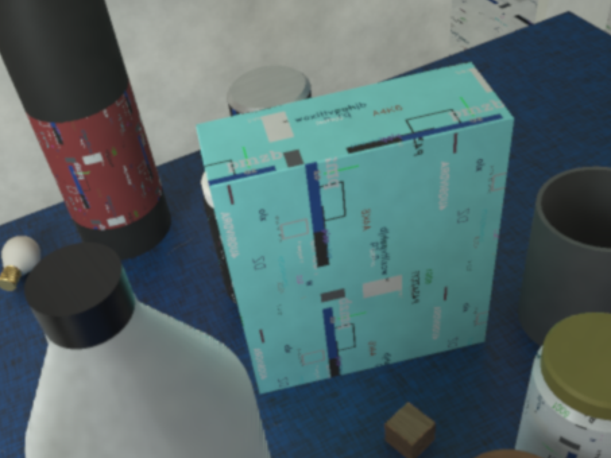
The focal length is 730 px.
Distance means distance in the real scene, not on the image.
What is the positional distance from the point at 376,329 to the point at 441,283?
57mm

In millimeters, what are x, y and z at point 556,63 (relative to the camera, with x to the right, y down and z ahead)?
(266, -175, 816)

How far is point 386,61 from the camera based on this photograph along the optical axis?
1.140 meters

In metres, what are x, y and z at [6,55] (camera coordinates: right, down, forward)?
(-0.219, -0.127, 0.527)

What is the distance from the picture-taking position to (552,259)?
498 mm

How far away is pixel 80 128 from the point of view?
56.2 centimetres

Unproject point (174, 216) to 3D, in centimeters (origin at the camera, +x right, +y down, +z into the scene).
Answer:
(-12.6, -1.2, 70.0)

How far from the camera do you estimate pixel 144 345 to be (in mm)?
229

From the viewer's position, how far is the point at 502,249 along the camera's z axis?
630 mm

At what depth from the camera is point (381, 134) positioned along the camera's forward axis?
0.422 m

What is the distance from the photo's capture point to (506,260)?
2.037 feet

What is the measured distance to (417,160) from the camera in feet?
1.399

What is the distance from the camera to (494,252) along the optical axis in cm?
49.6
